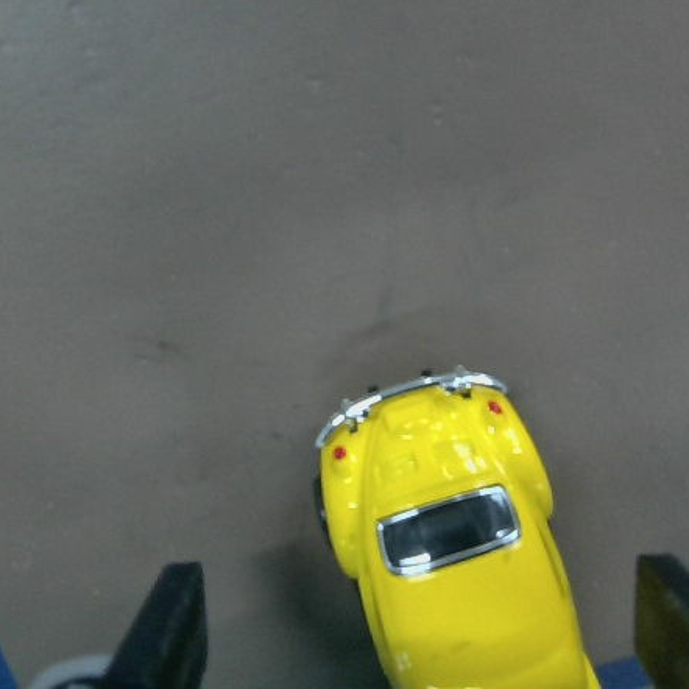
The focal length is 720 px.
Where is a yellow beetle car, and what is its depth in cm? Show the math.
Pixel: (432, 493)
Opposite edges: (342, 571), (547, 521)
Size in pixels = sqrt((547 - 342)^2 + (571 - 521)^2) = 211 px
Physical size ≈ 4.2 cm
Distance from the camera = focal length * physical size / size in pixels = 720 * 4.2 / 211 = 14.3 cm
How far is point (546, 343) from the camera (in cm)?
16.1
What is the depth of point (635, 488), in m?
0.17
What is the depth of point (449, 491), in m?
0.14
